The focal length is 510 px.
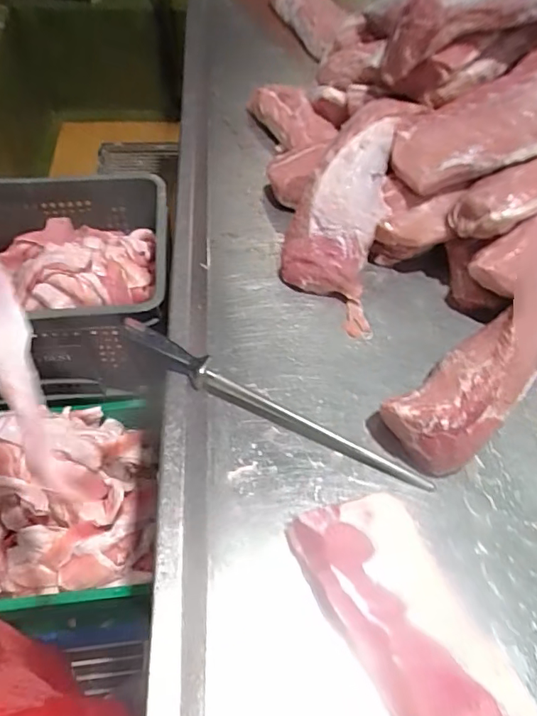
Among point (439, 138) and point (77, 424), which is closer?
point (439, 138)

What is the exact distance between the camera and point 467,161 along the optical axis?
2.526 feet

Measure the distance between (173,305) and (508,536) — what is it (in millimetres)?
513

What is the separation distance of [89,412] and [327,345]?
52.9 centimetres

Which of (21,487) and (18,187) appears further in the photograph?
(18,187)

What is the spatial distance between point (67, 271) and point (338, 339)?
51.1cm

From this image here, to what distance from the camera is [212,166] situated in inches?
39.05

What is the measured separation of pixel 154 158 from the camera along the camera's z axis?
2.460m

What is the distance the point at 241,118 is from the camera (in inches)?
43.92

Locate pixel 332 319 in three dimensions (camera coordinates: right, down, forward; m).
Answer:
(0.093, -0.057, 0.755)

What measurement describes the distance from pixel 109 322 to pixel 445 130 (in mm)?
628

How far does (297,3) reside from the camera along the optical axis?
1.750 m

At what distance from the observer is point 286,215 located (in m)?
0.892

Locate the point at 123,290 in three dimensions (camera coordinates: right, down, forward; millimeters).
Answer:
(-280, -131, 991)

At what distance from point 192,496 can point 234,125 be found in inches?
33.83

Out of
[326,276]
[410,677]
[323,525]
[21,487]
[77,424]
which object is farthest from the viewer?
[77,424]

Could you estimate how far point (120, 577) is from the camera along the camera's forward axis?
94.6cm

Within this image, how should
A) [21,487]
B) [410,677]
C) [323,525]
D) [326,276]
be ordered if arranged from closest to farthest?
[410,677] < [323,525] < [326,276] < [21,487]

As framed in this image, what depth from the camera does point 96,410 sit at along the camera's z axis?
1010mm

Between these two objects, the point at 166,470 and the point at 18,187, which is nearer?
the point at 166,470

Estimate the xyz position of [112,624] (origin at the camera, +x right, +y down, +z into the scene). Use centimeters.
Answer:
(-30.2, 51.7, 99.6)

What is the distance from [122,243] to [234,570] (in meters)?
0.736

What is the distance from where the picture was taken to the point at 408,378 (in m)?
0.711
